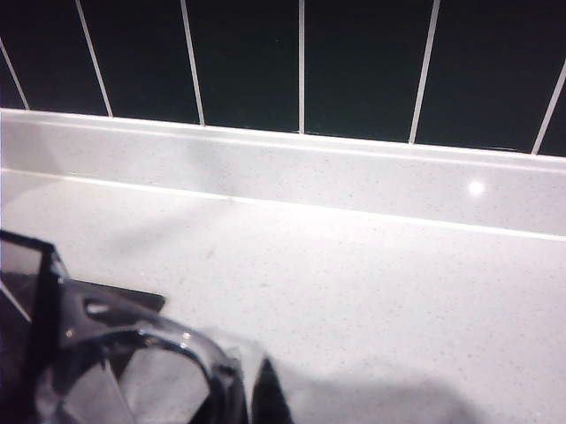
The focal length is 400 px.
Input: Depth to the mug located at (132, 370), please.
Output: The mug located at (132, 370) sits about 20.3 centimeters away.
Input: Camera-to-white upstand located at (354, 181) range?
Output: 29.2 centimeters, roughly.
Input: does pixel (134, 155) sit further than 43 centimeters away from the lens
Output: no
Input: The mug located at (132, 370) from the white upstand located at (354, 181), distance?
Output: It's about 18.5 centimeters.
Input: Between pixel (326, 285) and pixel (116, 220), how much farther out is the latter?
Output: Looks like 5.6 centimeters.
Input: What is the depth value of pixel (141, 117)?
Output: 31.6 centimeters, roughly.
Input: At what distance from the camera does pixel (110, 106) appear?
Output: About 31.6 centimeters from the camera.
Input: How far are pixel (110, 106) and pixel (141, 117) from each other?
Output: Looks like 2.5 centimeters.
